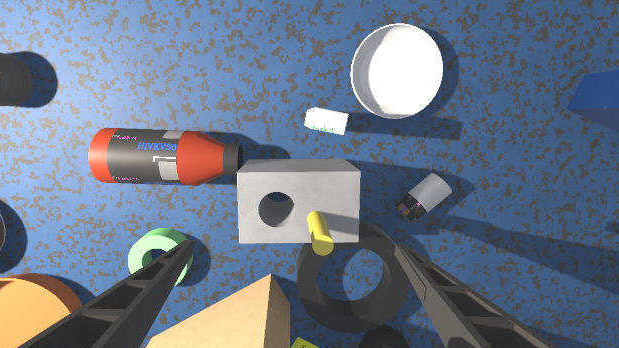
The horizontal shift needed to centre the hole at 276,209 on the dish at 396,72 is 6 inches.
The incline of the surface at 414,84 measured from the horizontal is 1°.
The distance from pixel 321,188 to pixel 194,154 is 4 inches.
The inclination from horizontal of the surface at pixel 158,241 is 1°.
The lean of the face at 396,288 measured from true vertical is 90°.
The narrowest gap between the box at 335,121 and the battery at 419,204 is 4 inches.
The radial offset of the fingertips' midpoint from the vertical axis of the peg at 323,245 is 1 inch.
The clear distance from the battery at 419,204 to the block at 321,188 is 2 inches.
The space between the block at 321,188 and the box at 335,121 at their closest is 1 inch.
